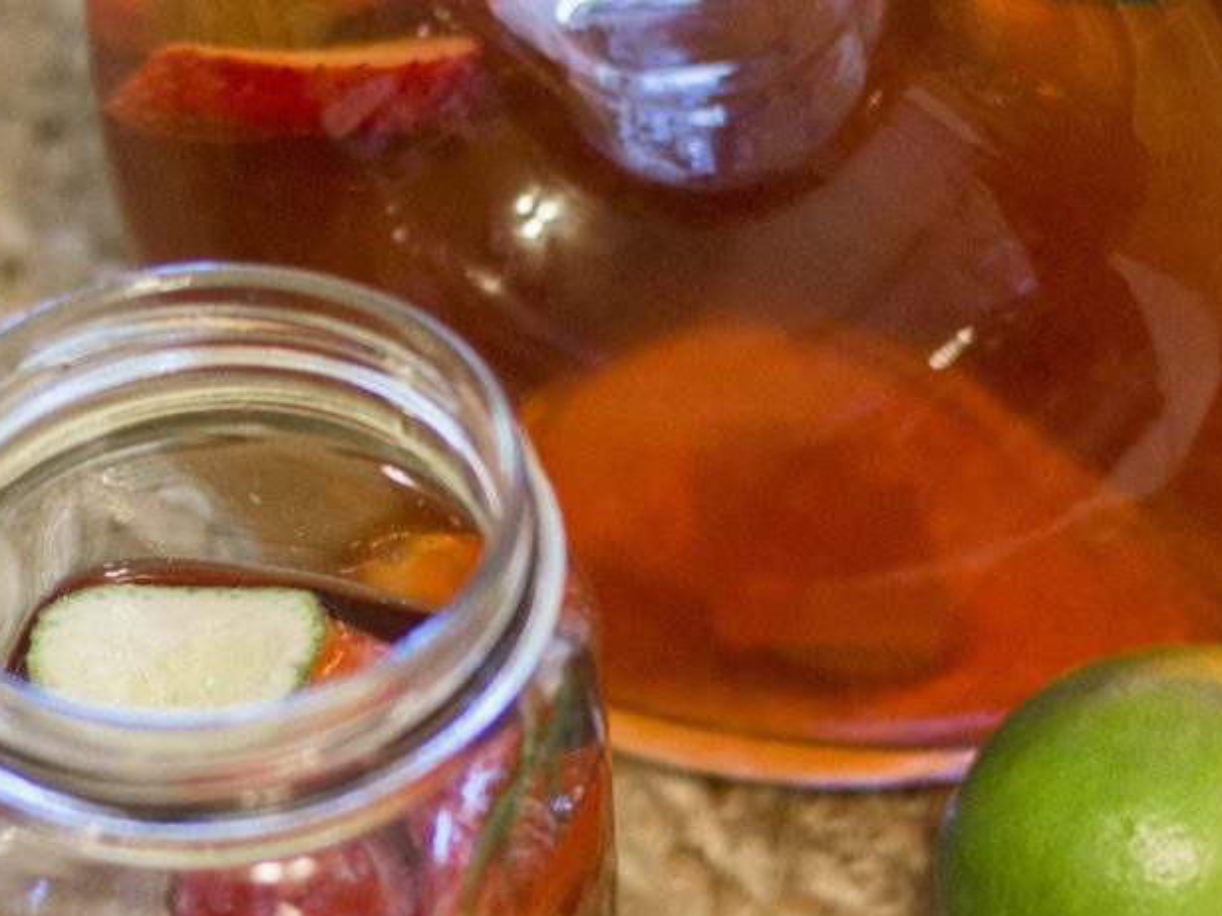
distance camera to the lime wedge located at x=177, y=644 (centimeters): 52.2
